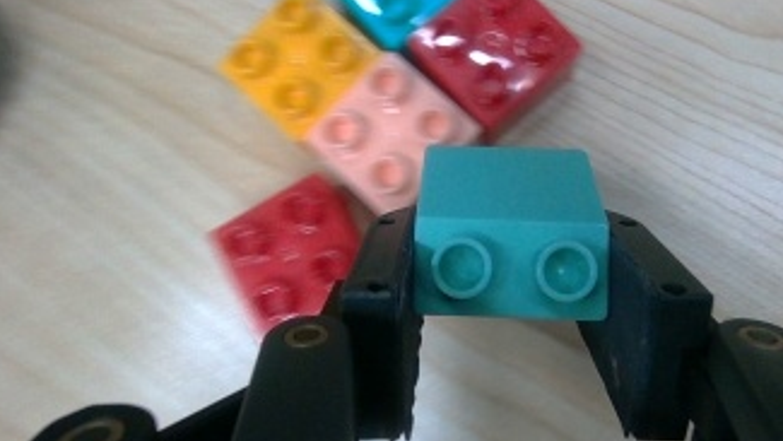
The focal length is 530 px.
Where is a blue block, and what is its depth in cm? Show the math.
Pixel: (511, 234)
Edge pixels: (415, 229), (607, 236)
Apparent size = sqrt((607 - 415)^2 + (236 - 229)^2) = 192 px
Actual size: about 3.2 cm
Distance = focal length * actual size / apparent size = 530 * 3.2 / 192 = 8.8 cm
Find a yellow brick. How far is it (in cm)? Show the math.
Pixel: (302, 54)
Edge pixels: (256, 105), (338, 16)
Apparent size = sqrt((338 - 256)^2 + (105 - 16)^2) = 121 px
Actual size: about 3.1 cm
Distance = focal length * actual size / apparent size = 530 * 3.1 / 121 = 13.6 cm
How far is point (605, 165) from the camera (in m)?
0.14
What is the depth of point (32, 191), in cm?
15.7
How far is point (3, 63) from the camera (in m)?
0.16
